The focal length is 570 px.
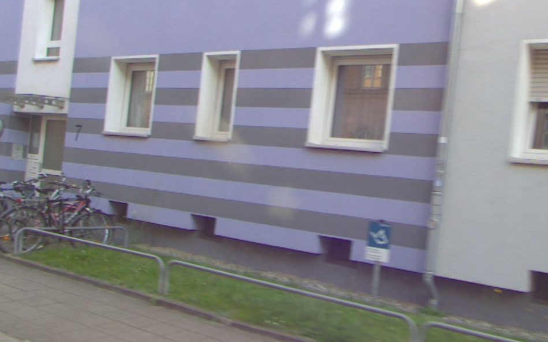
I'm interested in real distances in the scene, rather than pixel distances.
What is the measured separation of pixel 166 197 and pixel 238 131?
182 centimetres

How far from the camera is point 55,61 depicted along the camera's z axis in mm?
12282

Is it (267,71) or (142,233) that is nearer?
(267,71)

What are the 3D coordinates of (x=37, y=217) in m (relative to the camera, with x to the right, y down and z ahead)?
(-3.35, 0.65, 8.68)

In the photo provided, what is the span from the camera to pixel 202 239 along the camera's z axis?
9.65 m

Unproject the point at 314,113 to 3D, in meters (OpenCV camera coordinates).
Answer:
(0.60, -0.79, 8.19)

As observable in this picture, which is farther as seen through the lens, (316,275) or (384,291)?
(316,275)

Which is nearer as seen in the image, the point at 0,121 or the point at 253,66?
the point at 253,66

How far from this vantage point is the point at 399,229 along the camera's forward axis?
7099 millimetres

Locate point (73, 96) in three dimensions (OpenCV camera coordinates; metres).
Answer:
(-3.81, -1.36, 11.72)

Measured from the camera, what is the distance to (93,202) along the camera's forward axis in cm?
1102

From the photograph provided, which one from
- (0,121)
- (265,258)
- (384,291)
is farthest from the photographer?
(0,121)

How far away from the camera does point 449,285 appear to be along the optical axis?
6.78m

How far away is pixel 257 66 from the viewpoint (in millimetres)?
8802

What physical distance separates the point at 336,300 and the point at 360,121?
2770mm

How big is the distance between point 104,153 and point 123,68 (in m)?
1.58

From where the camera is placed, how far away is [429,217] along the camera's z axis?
689 cm

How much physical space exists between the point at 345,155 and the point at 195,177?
2.82 meters

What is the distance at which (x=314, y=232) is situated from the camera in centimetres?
789

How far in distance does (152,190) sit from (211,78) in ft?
6.85

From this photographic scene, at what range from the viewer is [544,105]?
6.71m

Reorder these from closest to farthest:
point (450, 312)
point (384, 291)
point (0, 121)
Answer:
point (450, 312), point (384, 291), point (0, 121)

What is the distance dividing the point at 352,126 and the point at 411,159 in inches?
58.7
